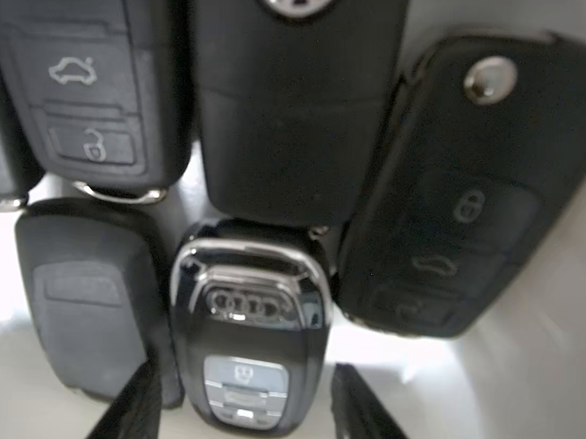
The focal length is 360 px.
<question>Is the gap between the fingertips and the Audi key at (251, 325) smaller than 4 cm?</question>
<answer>Yes</answer>
